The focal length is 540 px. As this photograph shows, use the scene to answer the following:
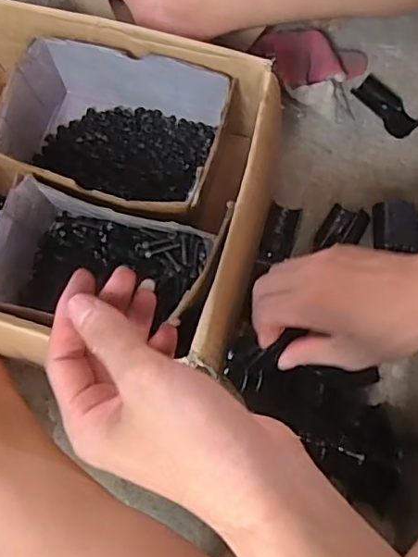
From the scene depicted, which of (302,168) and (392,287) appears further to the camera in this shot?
(302,168)

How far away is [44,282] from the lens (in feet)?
1.758

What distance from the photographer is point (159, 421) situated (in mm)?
235

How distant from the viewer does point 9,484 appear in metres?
0.396

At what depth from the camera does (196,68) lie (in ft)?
1.660

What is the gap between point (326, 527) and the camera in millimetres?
236

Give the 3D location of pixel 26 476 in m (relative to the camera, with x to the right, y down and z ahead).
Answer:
(-0.131, 0.140, 0.397)

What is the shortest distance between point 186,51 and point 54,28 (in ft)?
0.458

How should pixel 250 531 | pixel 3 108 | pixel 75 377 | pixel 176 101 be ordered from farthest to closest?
pixel 176 101 > pixel 3 108 > pixel 75 377 > pixel 250 531

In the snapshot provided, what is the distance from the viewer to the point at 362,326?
15.05 inches

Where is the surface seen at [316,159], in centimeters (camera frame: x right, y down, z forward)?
(11.9, -13.3, 60.2)

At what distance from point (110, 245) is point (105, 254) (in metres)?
0.012

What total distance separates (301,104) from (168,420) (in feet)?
1.564

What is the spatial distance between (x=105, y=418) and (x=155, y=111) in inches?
16.36

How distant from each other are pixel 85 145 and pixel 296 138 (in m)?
0.237

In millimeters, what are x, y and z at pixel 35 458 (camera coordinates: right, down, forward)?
(-128, 132, 408)

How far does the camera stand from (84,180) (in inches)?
21.90

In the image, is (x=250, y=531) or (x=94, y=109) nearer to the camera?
(x=250, y=531)

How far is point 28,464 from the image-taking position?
0.403m

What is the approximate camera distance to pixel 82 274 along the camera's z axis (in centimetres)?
28.8

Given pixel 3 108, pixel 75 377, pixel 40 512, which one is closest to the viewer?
pixel 75 377

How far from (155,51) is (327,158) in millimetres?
226

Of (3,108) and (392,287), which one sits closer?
(392,287)
